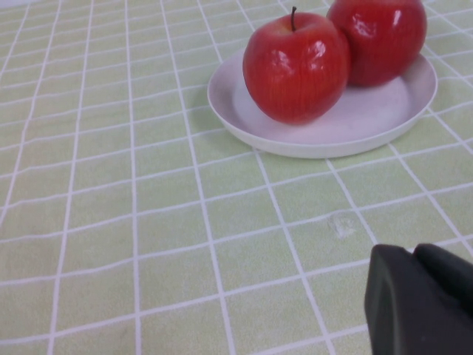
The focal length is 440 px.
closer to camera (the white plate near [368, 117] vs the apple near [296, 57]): The apple.
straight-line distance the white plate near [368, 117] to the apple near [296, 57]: 9 cm.
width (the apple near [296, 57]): 8 cm.
